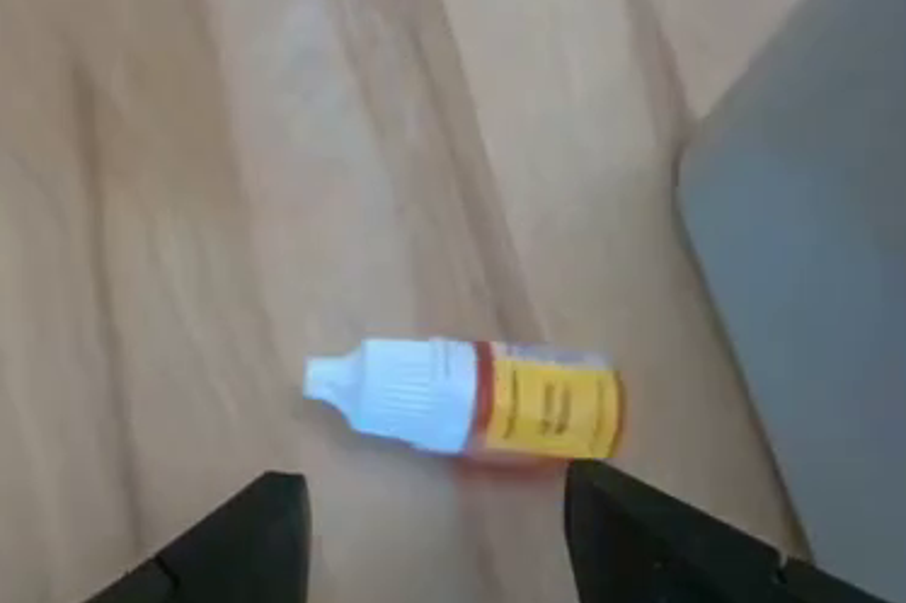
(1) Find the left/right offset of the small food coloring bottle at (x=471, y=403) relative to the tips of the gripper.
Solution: 0.5 cm to the right.
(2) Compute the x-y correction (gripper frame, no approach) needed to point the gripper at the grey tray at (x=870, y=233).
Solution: 5.7 cm to the right, then 3.4 cm up.
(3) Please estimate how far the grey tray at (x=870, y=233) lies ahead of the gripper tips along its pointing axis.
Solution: 0.8 cm.
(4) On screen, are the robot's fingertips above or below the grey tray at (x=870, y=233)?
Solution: Below.
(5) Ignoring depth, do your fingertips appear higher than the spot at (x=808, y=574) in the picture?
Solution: Yes.
